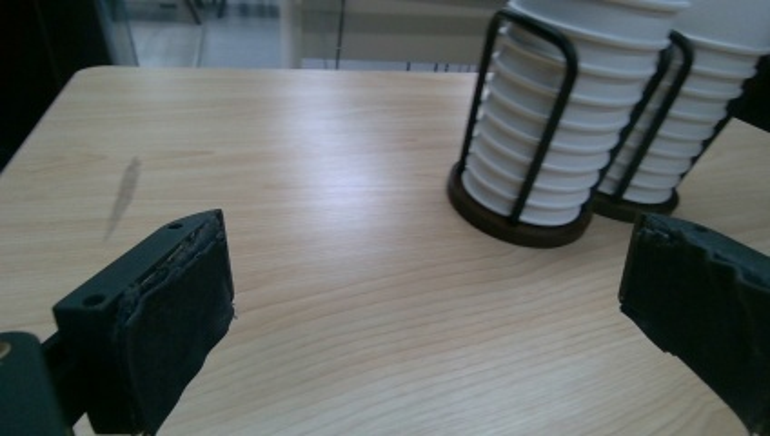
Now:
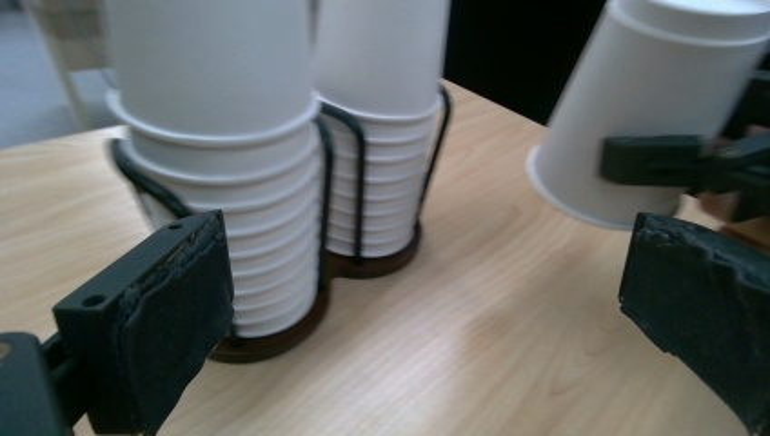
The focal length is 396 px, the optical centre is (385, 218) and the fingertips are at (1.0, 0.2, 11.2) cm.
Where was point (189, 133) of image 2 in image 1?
out of view
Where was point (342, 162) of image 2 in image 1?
[657, 93]
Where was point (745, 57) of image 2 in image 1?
out of view
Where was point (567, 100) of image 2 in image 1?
out of view
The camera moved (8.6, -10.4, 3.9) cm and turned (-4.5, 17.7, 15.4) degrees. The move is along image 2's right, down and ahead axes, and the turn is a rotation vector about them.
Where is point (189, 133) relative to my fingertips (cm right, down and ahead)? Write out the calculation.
Same point in image 1: out of view, so can't triangulate
Depth ~ 15.0 cm
Right of the camera = (x - centre x) * depth / focal length = (189 - 385) * 15.0 / 396 = -7.4 cm
Down from the camera = (y - centre y) * depth / focal length = (133 - 218) * 15.0 / 396 = -3.2 cm
From the fingertips = (right, down, depth) - fingertips = (-7.4, -3.2, 15.0) - (1.0, 0.2, 11.2) = (-8.4, -3.4, 3.8) cm
If I closed now, would that point be between the fingertips? no
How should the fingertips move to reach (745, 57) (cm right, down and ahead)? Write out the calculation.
Same point in image 1: out of view, so can't triangulate
Depth ~ 16.2 cm
Right of the camera ~ 14.9 cm
Down from the camera ~ -6.7 cm
From the fingertips = (right, down, depth) - fingertips = (14.9, -6.7, 16.2) - (1.0, 0.2, 11.2) = (13.9, -6.9, 5.0) cm
If I closed now, would that point be between the fingertips? no
